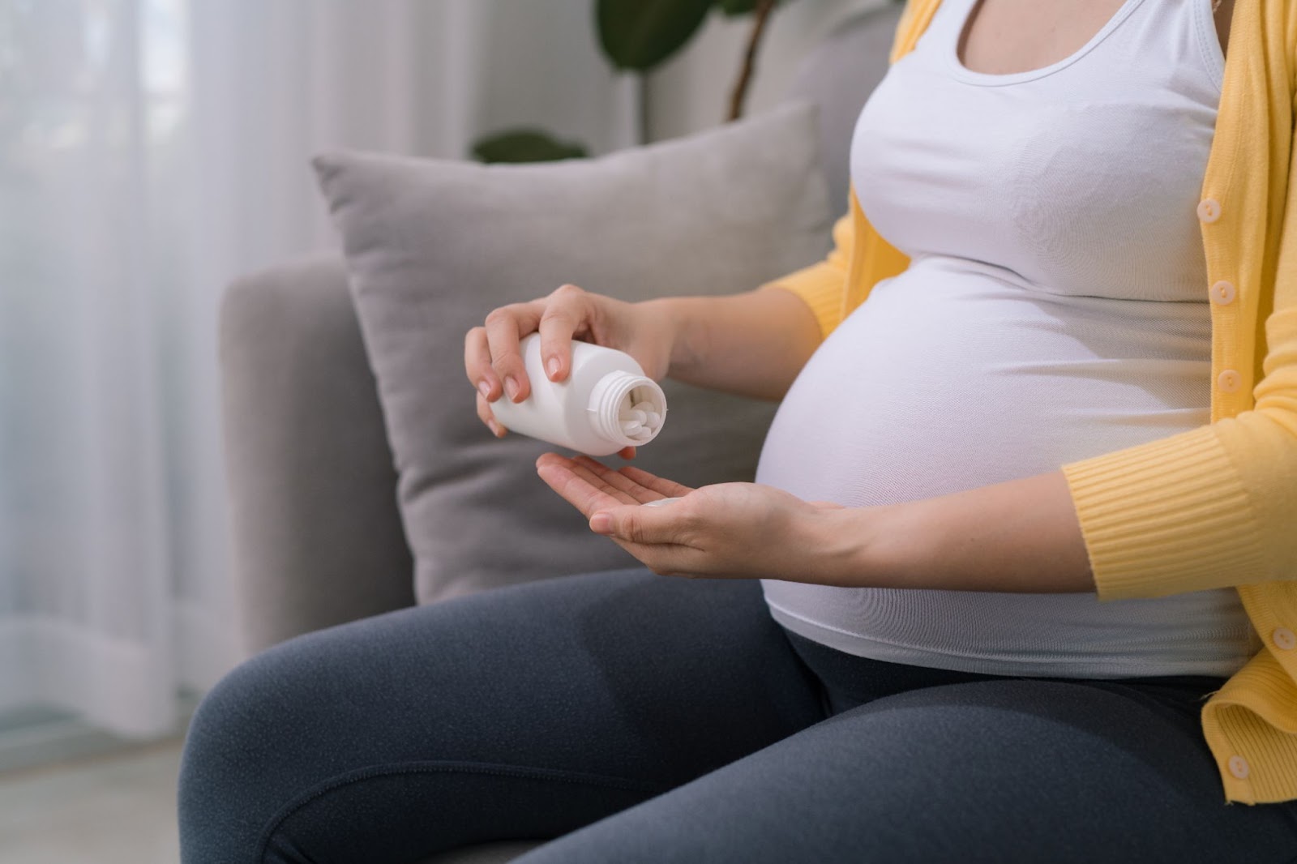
Q: What length does the white pill bottle have? Report lengths in feet.
A: The longest visible dimension of the white pill bottle is 0.3 ft.
Q: Before I do anything, I need to know how wide the white pill bottle is. Report lengths in feet.
A: To fit around the white pill bottle, the fingers should spread 0.2 ft.
Q: Which lies at the greater depth: the sofa cushion or the white pill bottle?
A: Between the sofa cushion and the white pill bottle, the greater distance from the camera belongs to the sofa cushion.
Q: Could you tell me how far apart the sofa cushion located at [529, 253] and the white pill bottle located at [587, 401] really are? Report lengths in feet.
A: A string stretched from the sofa cushion located at [529, 253] to the white pill bottle located at [587, 401] would measure 1.1 ft.
